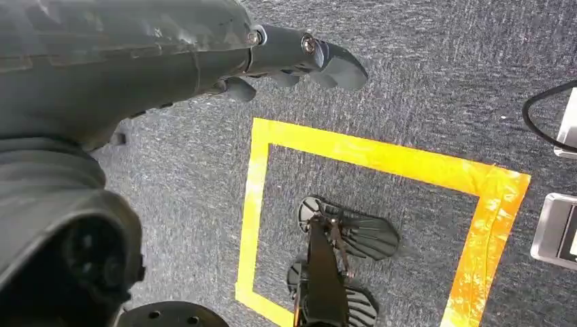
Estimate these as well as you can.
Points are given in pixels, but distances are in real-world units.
distance from the spot at (x=149, y=214) to the spot at (x=271, y=192) is roughly twenty-four inches
Taking the spot at (x=271, y=192) as the reference, the spot at (x=149, y=214) is farther away by fourteen inches.
The distance from the camera to the spot at (x=124, y=155) is forty-six inches.
Of the spot at (x=345, y=161) and the spot at (x=474, y=131), the shallower in depth is the spot at (x=474, y=131).
Looking through the camera, the spot at (x=418, y=134) is about twenty-two inches away.
